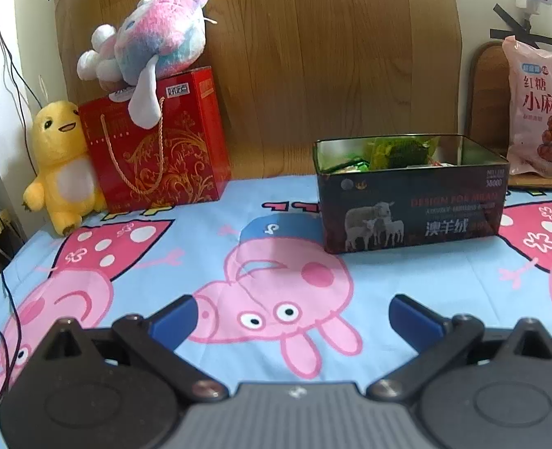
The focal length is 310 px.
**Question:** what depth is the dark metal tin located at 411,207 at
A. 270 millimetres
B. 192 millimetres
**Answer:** A. 270 millimetres

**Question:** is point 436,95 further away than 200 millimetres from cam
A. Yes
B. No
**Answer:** A. Yes

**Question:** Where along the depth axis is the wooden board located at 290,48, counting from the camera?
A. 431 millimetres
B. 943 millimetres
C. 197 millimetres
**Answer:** A. 431 millimetres

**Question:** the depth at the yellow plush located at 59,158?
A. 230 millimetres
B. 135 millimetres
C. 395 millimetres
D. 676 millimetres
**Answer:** C. 395 millimetres

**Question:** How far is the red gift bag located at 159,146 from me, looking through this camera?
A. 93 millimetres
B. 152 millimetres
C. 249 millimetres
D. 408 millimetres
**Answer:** D. 408 millimetres

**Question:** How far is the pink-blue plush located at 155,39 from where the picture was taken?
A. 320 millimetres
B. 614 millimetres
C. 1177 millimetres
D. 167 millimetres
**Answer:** A. 320 millimetres

